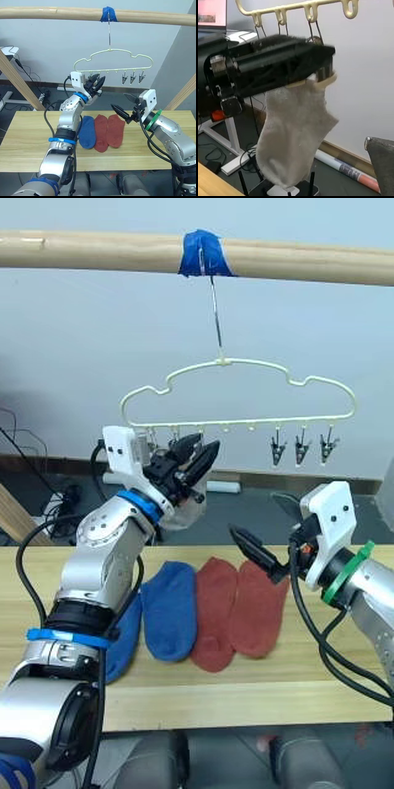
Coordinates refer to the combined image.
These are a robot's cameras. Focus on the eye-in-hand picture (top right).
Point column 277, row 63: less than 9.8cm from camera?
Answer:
No
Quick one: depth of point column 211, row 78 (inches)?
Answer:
7.0in
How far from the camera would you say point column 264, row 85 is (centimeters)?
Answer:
18.5cm
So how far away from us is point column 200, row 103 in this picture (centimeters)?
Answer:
17.9cm
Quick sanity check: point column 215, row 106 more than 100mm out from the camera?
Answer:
Yes
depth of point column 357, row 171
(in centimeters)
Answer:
116.6cm
